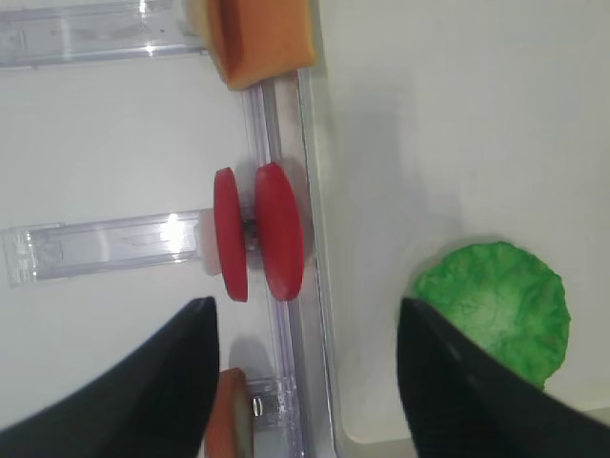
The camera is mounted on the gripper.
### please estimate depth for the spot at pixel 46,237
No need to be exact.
314 millimetres

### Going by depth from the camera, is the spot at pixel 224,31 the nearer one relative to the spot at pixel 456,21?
yes

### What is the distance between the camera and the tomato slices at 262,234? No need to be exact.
288 millimetres

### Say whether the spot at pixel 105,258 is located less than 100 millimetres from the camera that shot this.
no

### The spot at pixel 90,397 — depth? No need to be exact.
73 millimetres

